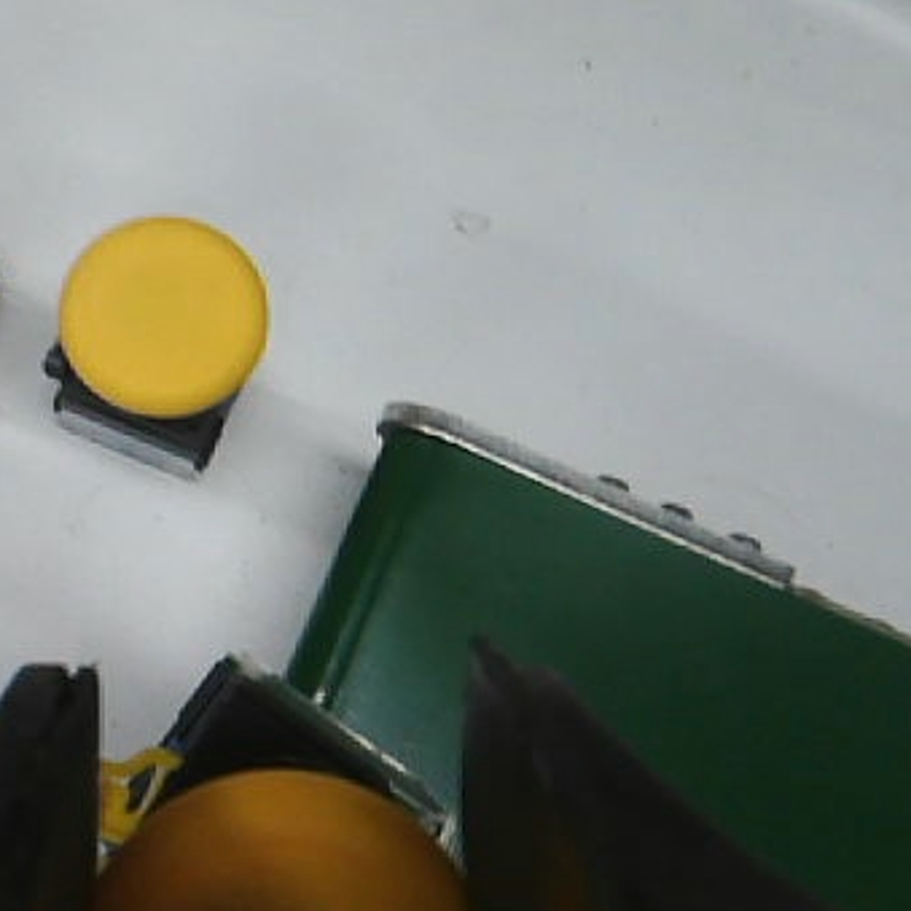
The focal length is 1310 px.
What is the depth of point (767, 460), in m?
0.33
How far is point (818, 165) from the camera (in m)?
0.35
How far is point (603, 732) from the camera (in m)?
0.11
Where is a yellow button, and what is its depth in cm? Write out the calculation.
Position in the image: (162, 305)
Edges: (60, 318), (267, 318)
Span in the image = 267 - 60 = 207 px
True span ≈ 3.8 cm
Distance = focal length × true span / span in the image = 1310 × 3.8 / 207 = 24.0 cm
